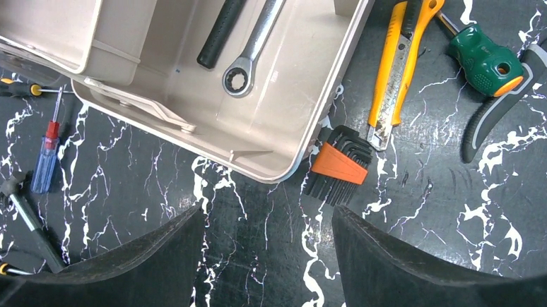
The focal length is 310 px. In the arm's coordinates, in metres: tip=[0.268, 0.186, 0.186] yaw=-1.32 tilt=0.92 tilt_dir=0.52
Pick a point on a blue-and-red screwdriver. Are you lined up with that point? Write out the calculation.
Blue-and-red screwdriver: pixel (46, 158)
Going straight down, the gripper lands at: (317, 189)
Error right in the picture ≈ -0.363 m
Error up in the picture ≈ 0.038 m
Picture right, in the arm's axes = (cos(yaw), sin(yaw)) = (cos(-1.32), sin(-1.32)) = (0.248, -0.969)
Picture up, in the arm's axes = (-sin(yaw), cos(yaw)) = (0.969, 0.248)
Move = error right × picture right + error up × picture up = -0.363 × (0.248, -0.969) + 0.038 × (0.969, 0.248) = (-0.053, 0.361) m
New position = tip + move = (0.268, 0.186) + (-0.053, 0.361) = (0.215, 0.547) m
Length of the move = √((-0.053)² + 0.361²) = 0.365 m
Lined up (within 0.02 m)? 0.365 ≥ 0.02, so no
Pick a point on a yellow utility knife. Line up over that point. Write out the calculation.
Yellow utility knife: pixel (402, 24)
Going straight down, the gripper lands at: (317, 189)
Error right in the picture ≈ 0.080 m
Error up in the picture ≈ 0.148 m
Picture right, in the arm's axes = (cos(yaw), sin(yaw)) = (cos(-1.32), sin(-1.32)) = (0.248, -0.969)
Picture up, in the arm's axes = (-sin(yaw), cos(yaw)) = (0.969, 0.248)
Move = error right × picture right + error up × picture up = 0.080 × (0.248, -0.969) + 0.148 × (0.969, 0.248) = (0.163, -0.041) m
New position = tip + move = (0.268, 0.186) + (0.163, -0.041) = (0.431, 0.145) m
Length of the move = √(0.163² + (-0.041)²) = 0.168 m
Lined up to begin with (within 0.02 m)? 0.168 ≥ 0.02, so no
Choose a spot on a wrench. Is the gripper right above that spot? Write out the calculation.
Wrench: pixel (242, 67)
Going straight down, the gripper lands at: (317, 189)
Error right in the picture ≈ -0.073 m
Error up in the picture ≈ 0.126 m
Picture right, in the arm's axes = (cos(yaw), sin(yaw)) = (cos(-1.32), sin(-1.32)) = (0.248, -0.969)
Picture up, in the arm's axes = (-sin(yaw), cos(yaw)) = (0.969, 0.248)
Move = error right × picture right + error up × picture up = -0.073 × (0.248, -0.969) + 0.126 × (0.969, 0.248) = (0.104, 0.102) m
New position = tip + move = (0.268, 0.186) + (0.104, 0.102) = (0.372, 0.288) m
Length of the move = √(0.104² + 0.102²) = 0.146 m
Lined up (within 0.02 m)? 0.146 ≥ 0.02, so no
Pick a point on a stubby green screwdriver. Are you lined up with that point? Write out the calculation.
Stubby green screwdriver: pixel (490, 63)
Going straight down, the gripper lands at: (317, 189)
Error right in the picture ≈ 0.142 m
Error up in the picture ≈ 0.101 m
Picture right, in the arm's axes = (cos(yaw), sin(yaw)) = (cos(-1.32), sin(-1.32)) = (0.248, -0.969)
Picture up, in the arm's axes = (-sin(yaw), cos(yaw)) = (0.969, 0.248)
Move = error right × picture right + error up × picture up = 0.142 × (0.248, -0.969) + 0.101 × (0.969, 0.248) = (0.133, -0.113) m
New position = tip + move = (0.268, 0.186) + (0.133, -0.113) = (0.401, 0.073) m
Length of the move = √(0.133² + (-0.113)²) = 0.175 m
Lined up (within 0.02 m)? 0.175 ≥ 0.02, so no
